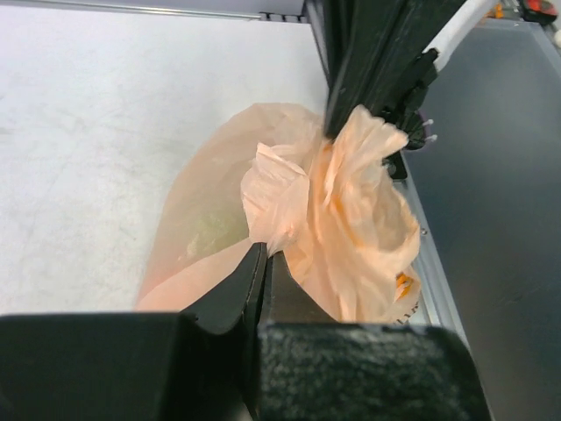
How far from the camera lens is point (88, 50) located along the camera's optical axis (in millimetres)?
500

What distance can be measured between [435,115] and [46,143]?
57.9 centimetres

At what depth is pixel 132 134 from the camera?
0.45m

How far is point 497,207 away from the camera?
0.52 meters

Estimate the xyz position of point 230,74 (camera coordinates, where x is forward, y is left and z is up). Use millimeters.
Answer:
(531, 75, 217)

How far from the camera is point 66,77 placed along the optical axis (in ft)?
1.55

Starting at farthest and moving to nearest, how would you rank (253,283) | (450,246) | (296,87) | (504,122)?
(504,122) → (296,87) → (450,246) → (253,283)

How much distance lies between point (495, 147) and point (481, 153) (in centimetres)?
3.7

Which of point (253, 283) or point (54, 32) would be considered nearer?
point (253, 283)

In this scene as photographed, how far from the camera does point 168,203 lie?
0.42 metres

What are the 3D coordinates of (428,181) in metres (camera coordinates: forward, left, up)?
(0.513, -0.223, 0.048)

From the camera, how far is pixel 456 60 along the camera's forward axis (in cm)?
65.4

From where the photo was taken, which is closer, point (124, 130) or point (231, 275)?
point (231, 275)

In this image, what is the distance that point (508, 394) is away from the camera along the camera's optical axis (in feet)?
1.31

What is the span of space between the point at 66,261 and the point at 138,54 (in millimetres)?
325

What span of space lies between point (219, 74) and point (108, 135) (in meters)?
0.19

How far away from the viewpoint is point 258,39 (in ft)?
1.89
